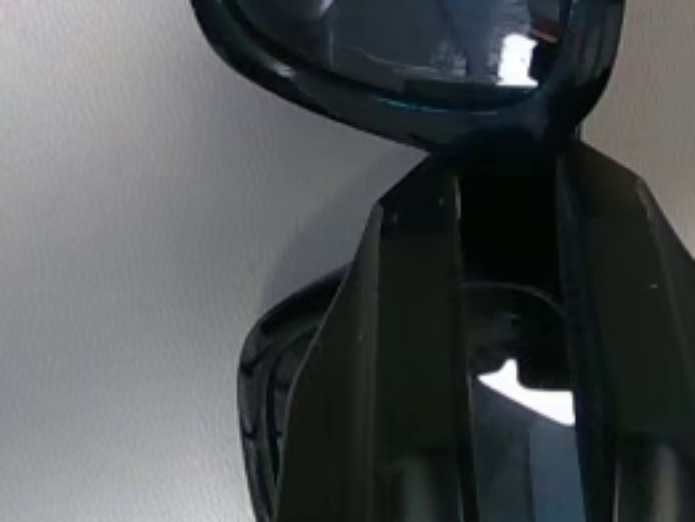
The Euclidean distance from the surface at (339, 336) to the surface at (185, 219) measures 5.1 cm.
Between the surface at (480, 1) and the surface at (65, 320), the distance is 7.2 cm.
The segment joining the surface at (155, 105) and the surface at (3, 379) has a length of 4.3 cm.
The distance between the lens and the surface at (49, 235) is 14.4 cm.
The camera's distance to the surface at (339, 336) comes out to 10.0 cm.
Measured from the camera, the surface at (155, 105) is 14.1 cm away.
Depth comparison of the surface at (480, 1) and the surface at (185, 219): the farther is the surface at (185, 219).
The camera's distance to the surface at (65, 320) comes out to 14.7 cm.
